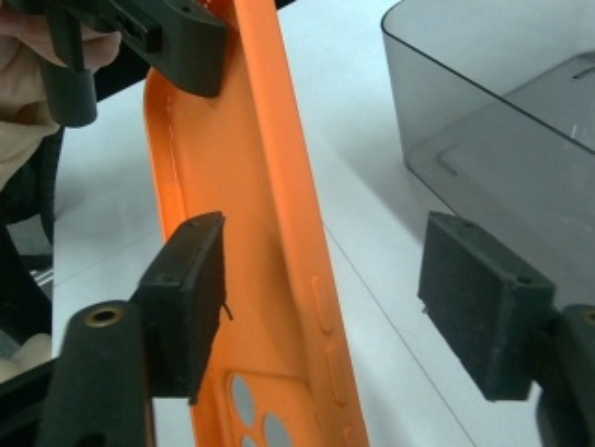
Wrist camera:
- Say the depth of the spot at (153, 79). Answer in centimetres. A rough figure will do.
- 14 cm.
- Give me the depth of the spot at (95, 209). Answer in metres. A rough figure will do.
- Depth: 0.35 m.
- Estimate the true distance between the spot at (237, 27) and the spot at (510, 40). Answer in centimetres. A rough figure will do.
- 22 cm or so.
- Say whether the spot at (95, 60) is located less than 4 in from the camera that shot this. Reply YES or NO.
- NO
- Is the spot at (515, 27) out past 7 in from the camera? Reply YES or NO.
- YES
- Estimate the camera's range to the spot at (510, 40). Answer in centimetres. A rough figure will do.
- Roughly 25 cm from the viewpoint.
